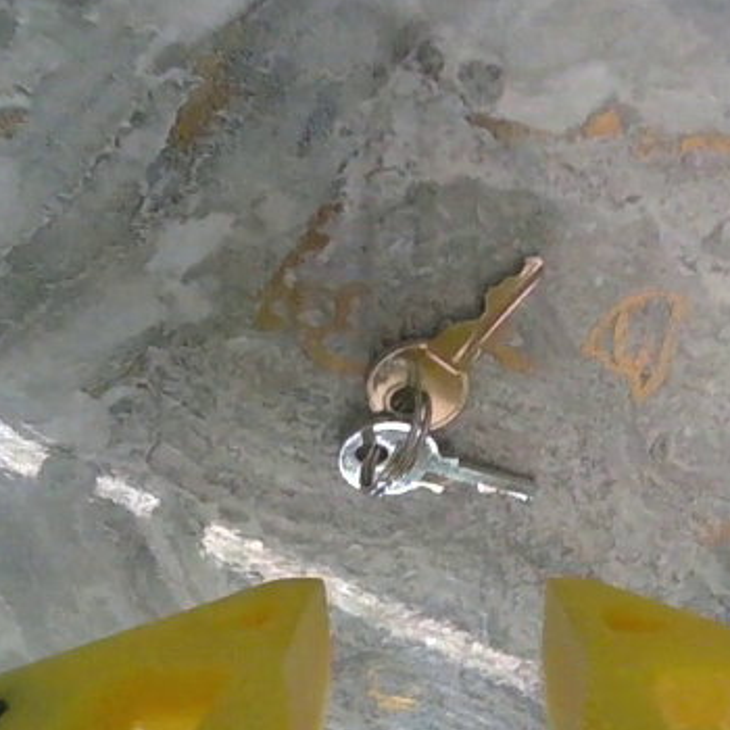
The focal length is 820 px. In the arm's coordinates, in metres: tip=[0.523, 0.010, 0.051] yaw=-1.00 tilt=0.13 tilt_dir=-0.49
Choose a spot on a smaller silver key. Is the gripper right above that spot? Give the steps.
Smaller silver key: at (434, 470)
Spot straight below the gripper: (412, 481)
Error right in the image ≈ 0.003 m
Error up in the image ≈ 0.001 m
Image right, in the arm's axes = (cos(yaw), sin(yaw)) = (cos(-1.00), sin(-1.00)) = (0.540, -0.841)
Image up, in the arm's axes = (-sin(yaw), cos(yaw)) = (0.841, 0.540)
Move = error right * image right + error up * image up = 0.003 * (0.540, -0.841) + 0.001 * (0.841, 0.540) = (0.002, -0.002) m
Target = tip + move = (0.523, 0.010) + (0.002, -0.002) = (0.525, 0.008) m
Length of the move = sqrt(0.002^2 + (-0.002)^2) = 0.003 m
Lined up (within 0.02 m)? 0.003 < 0.02, so yes
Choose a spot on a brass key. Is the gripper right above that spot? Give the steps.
Brass key: at (447, 355)
Spot straight below the gripper: (412, 481)
Error right in the image ≈ 0.006 m
Error up in the image ≈ 0.020 m
Image right, in the arm's axes = (cos(yaw), sin(yaw)) = (cos(-1.00), sin(-1.00)) = (0.540, -0.841)
Image up, in the arm's axes = (-sin(yaw), cos(yaw)) = (0.841, 0.540)
Move = error right * image right + error up * image up = 0.006 * (0.540, -0.841) + 0.020 * (0.841, 0.540) = (0.020, 0.006) m
Target = tip + move = (0.523, 0.010) + (0.020, 0.006) = (0.543, 0.016) m
Length of the move = sqrt(0.020^2 + 0.006^2) = 0.021 m
Lined up (within 0.02 m)? 0.021 >= 0.02, so no
